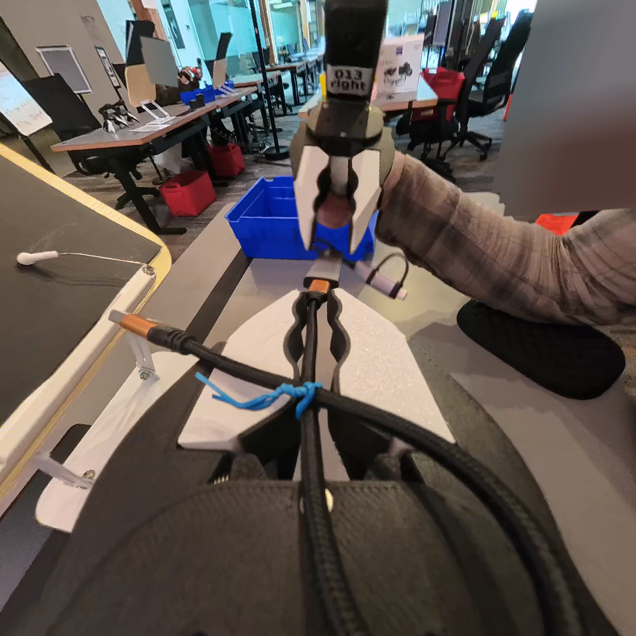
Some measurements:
The point at 443,619 has a depth from the camera of 4cm.
The camera depth at the point at 344,117 is 25cm.
Straight-line distance, the point at 344,117 to the point at 19,321: 32cm.
Out of the point at 225,444 and the point at 439,216, closest to the camera is the point at 225,444.
Of the point at 19,321 and the point at 218,385, the more distant from the viewpoint is the point at 19,321.
The photo places the point at 304,441 at a depth of 7cm.
Measured in 3D, the distance from the point at 304,441 to the point at 439,216 is 34cm.
